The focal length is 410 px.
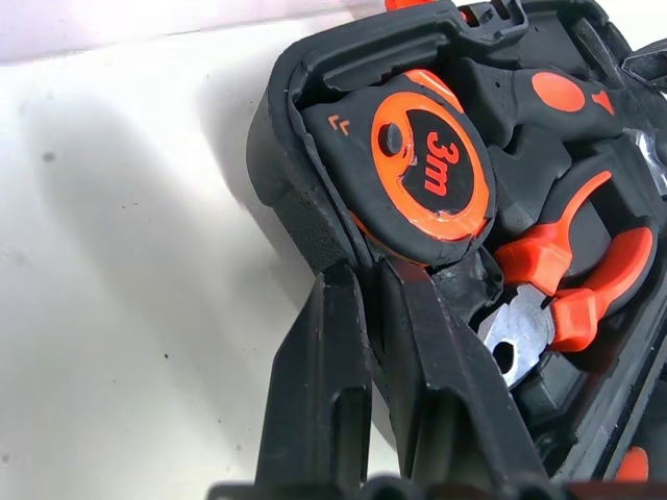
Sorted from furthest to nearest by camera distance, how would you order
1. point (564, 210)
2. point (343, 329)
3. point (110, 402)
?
point (564, 210), point (110, 402), point (343, 329)

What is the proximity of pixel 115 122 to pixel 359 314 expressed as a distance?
0.277 ft

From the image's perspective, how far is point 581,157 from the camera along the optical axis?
16.4cm

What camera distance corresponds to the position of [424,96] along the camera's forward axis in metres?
0.12

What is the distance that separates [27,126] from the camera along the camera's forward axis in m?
0.10

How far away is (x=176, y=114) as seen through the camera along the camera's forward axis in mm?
116

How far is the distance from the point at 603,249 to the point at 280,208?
12.4 cm

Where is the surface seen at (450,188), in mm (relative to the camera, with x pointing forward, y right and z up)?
(112, 32, 17)

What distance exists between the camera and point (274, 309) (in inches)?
4.48

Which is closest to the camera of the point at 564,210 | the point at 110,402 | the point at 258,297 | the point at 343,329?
the point at 343,329

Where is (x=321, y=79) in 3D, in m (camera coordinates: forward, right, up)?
(0.109, -0.003, 0.046)

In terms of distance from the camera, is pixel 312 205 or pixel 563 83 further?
pixel 563 83

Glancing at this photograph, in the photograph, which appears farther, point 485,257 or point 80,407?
point 485,257

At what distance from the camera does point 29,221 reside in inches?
3.67

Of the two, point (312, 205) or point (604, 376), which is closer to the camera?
point (312, 205)

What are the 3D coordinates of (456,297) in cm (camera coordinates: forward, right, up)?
(11.3, 3.4, -1.2)

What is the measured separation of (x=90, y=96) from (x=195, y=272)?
5.4 centimetres

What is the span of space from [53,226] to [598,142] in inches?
7.66

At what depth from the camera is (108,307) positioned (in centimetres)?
9.7

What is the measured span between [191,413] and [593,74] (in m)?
0.22

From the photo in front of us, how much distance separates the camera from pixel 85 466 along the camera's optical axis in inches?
3.41

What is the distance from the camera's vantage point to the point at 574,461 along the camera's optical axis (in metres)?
0.11

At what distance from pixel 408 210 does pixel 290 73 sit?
0.04m
